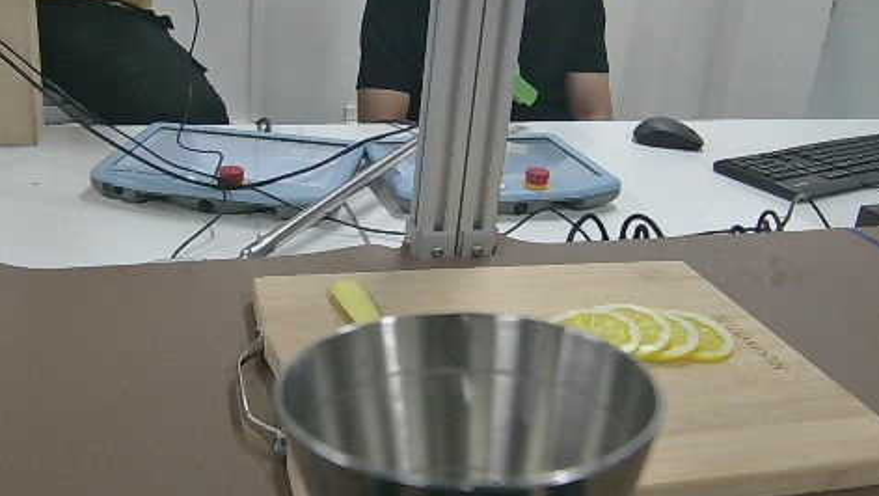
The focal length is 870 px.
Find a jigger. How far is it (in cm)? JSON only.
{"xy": [470, 448], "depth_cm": 13.4}
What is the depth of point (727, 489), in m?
0.425
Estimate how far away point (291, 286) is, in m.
0.572
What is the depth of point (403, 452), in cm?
13.1
